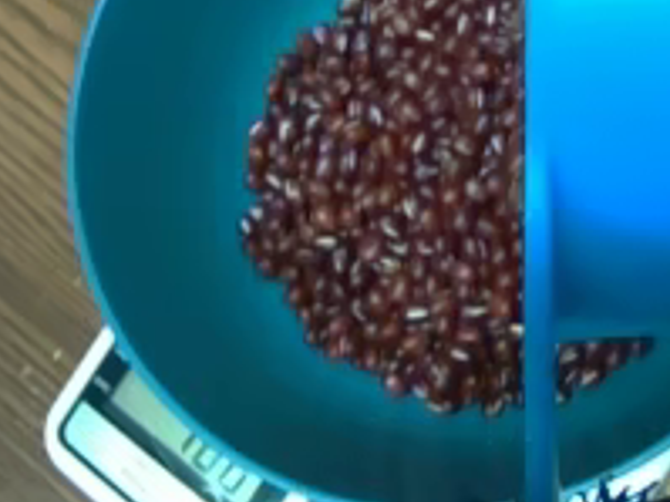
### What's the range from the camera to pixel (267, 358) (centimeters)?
27.4 cm.

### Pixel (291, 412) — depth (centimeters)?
25.9 cm.

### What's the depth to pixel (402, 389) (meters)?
0.275 m.

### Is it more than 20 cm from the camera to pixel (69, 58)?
Yes.

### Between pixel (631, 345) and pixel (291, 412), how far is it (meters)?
0.081 m.

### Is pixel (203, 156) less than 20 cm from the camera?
No.

